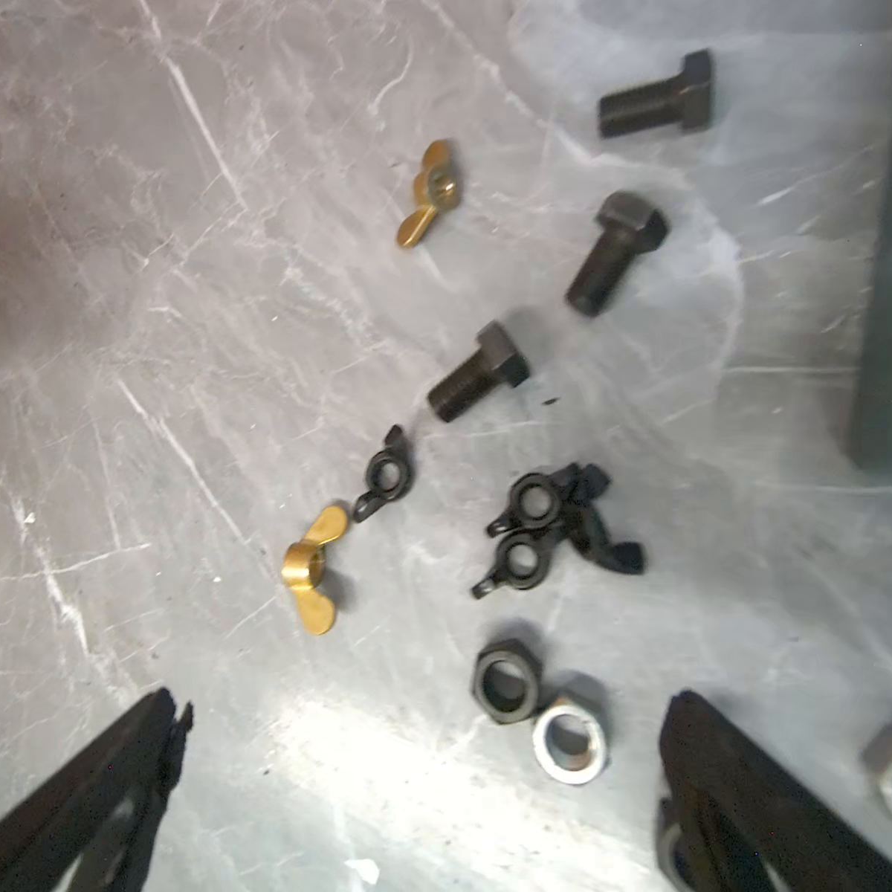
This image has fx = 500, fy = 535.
If the gripper were lined up over the black bolt at 496,366 but meant to reach the black screw at 635,224, which way should it shift in the image, right or left? Answer: right
To move the black bolt at 496,366 onto the spot of the brass wing nut at 303,568 by the shortest path, which way does it go in the image, right or left? Answer: left
Suppose a coordinate system puts the brass wing nut at 303,568 at a lower x than the black screw at 635,224. Toward which image side, left or right, does x increase? Answer: right
A scanner reads this picture one horizontal line at a time, beginning with the bottom line. Which of the brass wing nut at 303,568 or the black bolt at 496,366 does it reach first? Answer: the brass wing nut
Treated as a south-up map, would the black screw at 635,224 lie to the south of the brass wing nut at 303,568? Answer: yes
